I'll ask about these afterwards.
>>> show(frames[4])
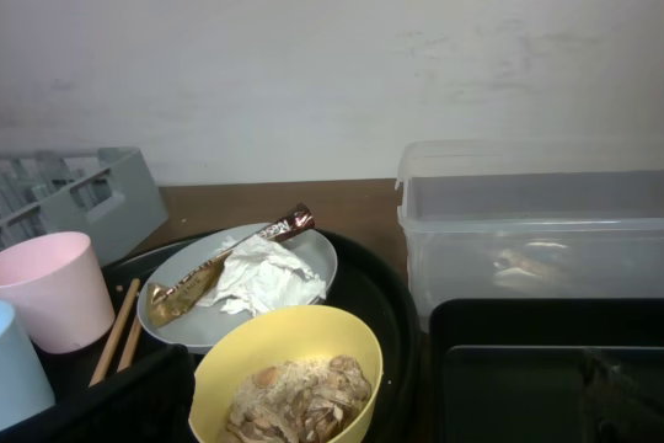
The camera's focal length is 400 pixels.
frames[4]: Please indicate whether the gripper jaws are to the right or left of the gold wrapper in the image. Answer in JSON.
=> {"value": "right"}
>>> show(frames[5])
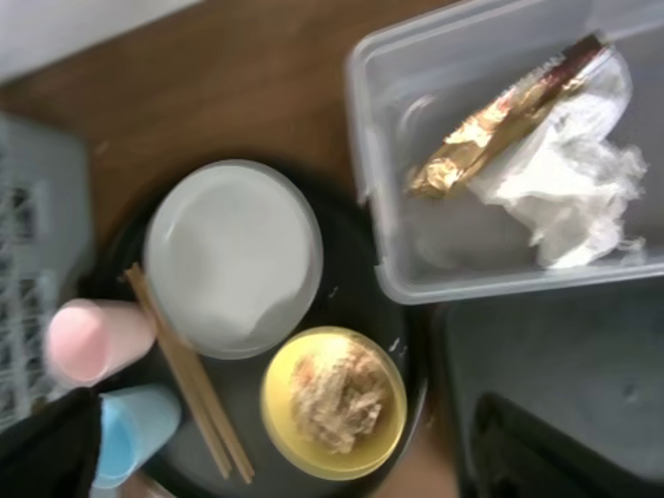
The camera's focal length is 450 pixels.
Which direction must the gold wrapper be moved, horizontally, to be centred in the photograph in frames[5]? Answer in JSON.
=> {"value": "left"}
